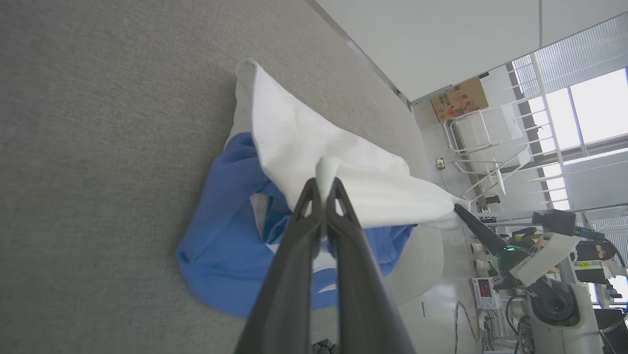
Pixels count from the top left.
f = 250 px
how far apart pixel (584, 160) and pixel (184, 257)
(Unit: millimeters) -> 4086 millimeters.
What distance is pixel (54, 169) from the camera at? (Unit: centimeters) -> 12.0 centimeters.
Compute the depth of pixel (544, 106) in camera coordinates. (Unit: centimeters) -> 270.3 centimeters.
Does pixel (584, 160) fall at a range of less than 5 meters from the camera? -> Yes.
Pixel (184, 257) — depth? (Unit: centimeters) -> 15.9 centimeters.
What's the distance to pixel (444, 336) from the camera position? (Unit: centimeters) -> 149.2 centimeters.
